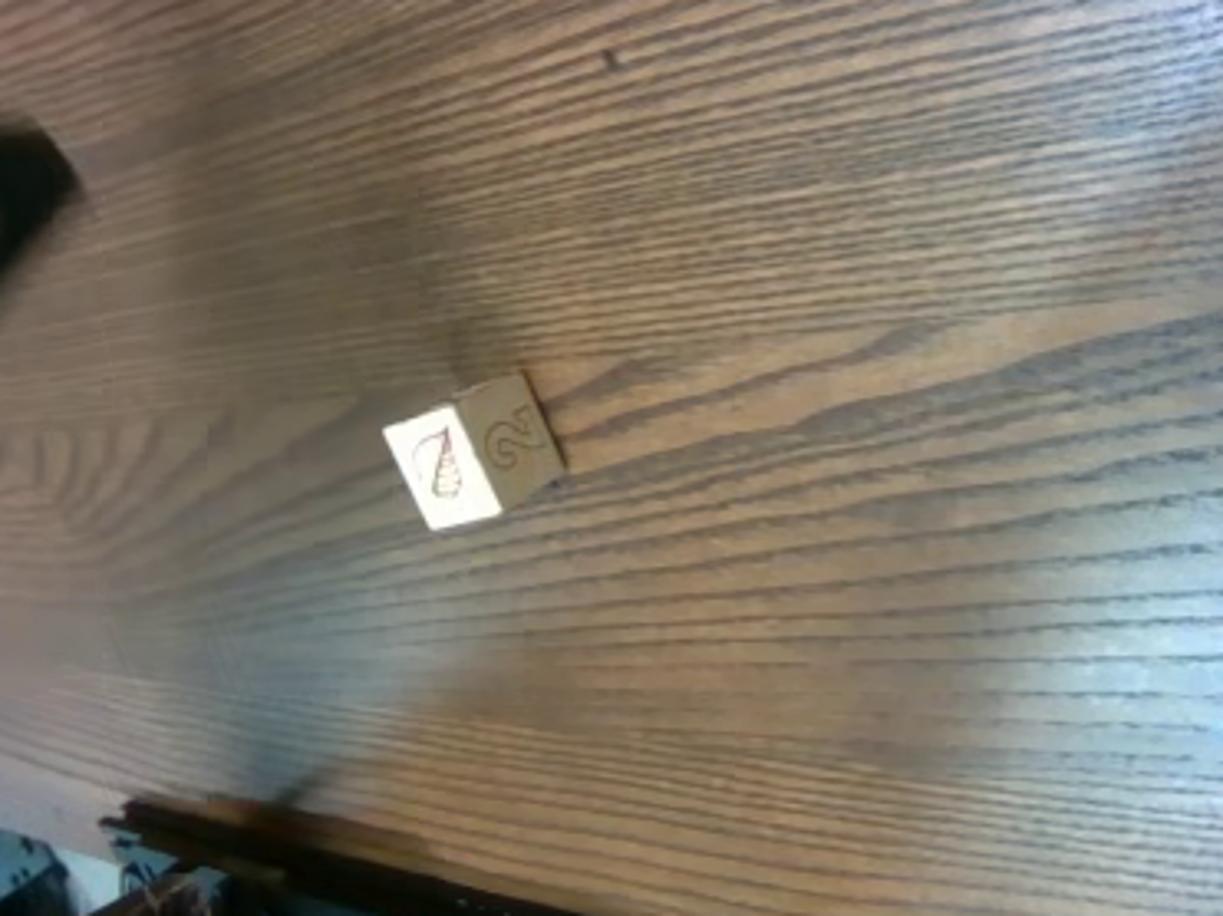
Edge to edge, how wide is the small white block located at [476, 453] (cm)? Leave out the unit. 3.9
